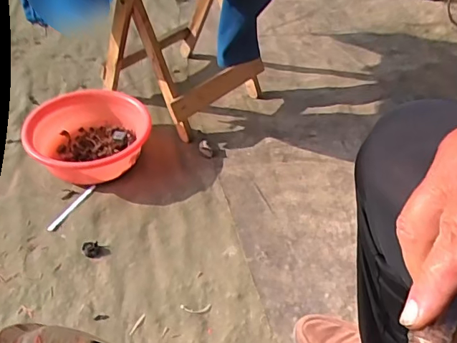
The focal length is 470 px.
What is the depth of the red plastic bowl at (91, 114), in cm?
104.5
